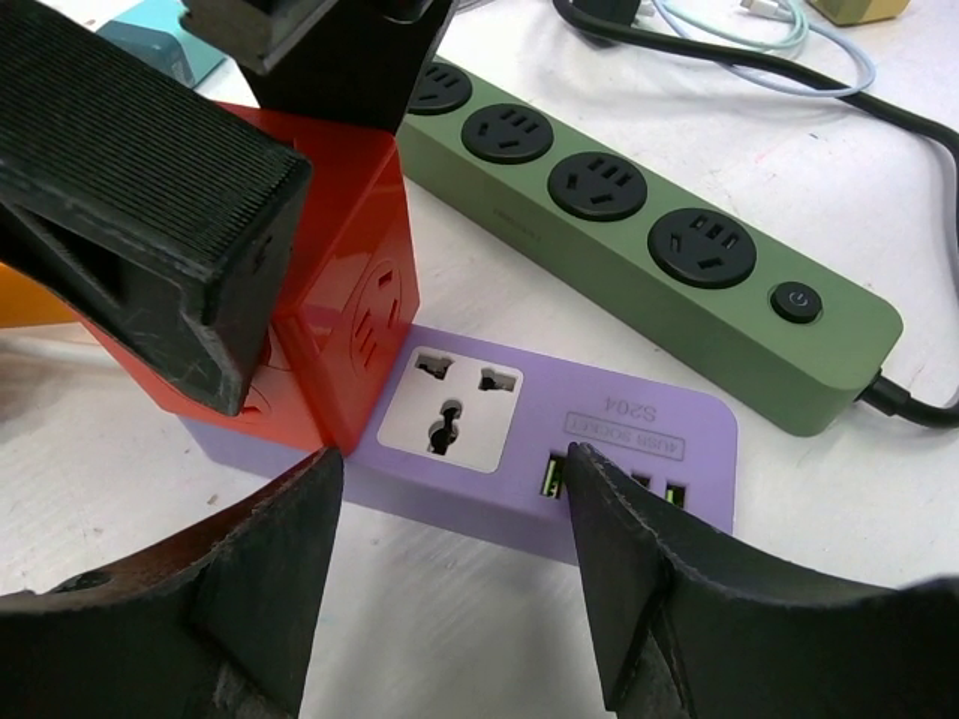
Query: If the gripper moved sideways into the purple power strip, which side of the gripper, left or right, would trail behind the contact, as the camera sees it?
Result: Left
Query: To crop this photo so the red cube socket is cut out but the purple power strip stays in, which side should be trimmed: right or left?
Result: Left
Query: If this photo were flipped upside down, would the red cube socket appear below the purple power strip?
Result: Yes
